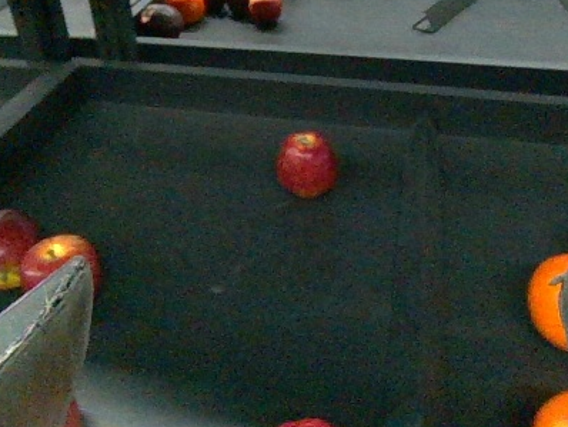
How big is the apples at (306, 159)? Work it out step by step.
Real span ≈ 8.7 cm
Edge pixels: (306, 132), (306, 197)
Span in pixels = 197 - 132 = 65 px
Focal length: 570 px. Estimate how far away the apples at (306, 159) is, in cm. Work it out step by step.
Distance from the camera = focal length * real span / span in pixels = 570 * 8.7 / 65 = 76.3 cm
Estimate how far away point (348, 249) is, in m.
0.683
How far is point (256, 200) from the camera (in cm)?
76.3
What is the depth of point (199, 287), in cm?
63.4
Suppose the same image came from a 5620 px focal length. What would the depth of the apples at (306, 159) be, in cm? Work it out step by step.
Distance from the camera = focal length * real span / span in pixels = 5620 * 8.7 / 65 = 752.2 cm
